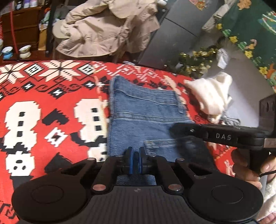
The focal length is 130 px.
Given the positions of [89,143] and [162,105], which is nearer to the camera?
[89,143]

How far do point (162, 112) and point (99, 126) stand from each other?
0.404 ft

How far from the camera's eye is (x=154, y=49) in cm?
121.5

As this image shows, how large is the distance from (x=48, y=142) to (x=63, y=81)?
0.434 feet

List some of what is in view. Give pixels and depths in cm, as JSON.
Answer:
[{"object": "white garment", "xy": [212, 95], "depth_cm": 32.3}, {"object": "beige coat", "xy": [106, 27], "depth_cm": 48.0}]

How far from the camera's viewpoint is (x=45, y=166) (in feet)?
0.432

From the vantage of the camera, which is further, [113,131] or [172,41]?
[172,41]

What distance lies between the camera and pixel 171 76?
1.400 ft

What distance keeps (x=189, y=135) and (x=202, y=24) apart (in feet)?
4.654

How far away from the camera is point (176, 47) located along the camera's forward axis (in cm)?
122.4

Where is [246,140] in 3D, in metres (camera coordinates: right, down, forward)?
(0.135, 0.026, 0.116)

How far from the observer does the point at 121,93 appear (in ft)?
0.715

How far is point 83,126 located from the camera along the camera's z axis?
19.1 centimetres

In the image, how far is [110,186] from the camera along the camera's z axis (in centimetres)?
6.3

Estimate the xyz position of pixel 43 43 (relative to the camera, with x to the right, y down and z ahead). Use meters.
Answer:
(-0.929, -0.758, 0.836)

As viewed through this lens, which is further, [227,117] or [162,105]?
[227,117]

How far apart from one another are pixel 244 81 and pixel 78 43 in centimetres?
127.3

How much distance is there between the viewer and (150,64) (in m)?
1.389
